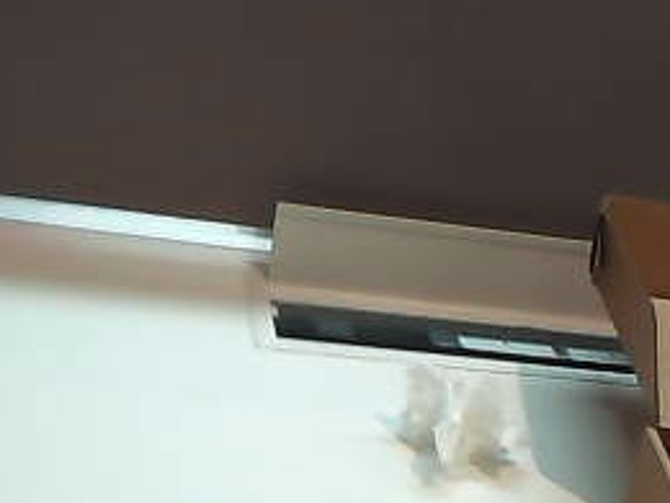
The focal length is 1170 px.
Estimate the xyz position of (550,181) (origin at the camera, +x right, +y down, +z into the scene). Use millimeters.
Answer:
(152, -49, 825)

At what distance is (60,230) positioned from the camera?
0.815 m

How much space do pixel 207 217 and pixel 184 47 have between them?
0.390 feet

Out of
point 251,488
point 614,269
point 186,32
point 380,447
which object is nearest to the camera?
point 251,488

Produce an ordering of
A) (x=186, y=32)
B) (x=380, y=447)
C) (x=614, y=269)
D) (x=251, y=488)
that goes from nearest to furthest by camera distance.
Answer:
(x=251, y=488)
(x=380, y=447)
(x=614, y=269)
(x=186, y=32)

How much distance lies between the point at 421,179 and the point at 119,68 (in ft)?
0.706

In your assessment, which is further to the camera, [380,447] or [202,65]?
[202,65]

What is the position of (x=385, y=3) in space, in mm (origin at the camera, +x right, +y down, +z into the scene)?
(32, -158, 763)

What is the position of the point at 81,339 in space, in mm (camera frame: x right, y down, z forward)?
(-145, 50, 671)

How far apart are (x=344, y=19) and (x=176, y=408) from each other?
291 mm

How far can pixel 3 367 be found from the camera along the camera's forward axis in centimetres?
62.5

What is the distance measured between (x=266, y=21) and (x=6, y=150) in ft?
0.630

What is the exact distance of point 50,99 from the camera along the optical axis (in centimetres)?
77.3

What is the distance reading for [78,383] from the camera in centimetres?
62.4

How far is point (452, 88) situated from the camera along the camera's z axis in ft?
2.593

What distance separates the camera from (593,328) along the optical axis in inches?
32.02

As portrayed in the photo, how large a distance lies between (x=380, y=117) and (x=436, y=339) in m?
0.157

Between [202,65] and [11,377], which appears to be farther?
[202,65]

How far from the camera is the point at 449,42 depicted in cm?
77.7

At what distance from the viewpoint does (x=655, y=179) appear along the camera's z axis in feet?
2.726

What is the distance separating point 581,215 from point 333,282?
189 millimetres

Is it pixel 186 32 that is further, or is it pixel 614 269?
pixel 186 32

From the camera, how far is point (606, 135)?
81.4 centimetres
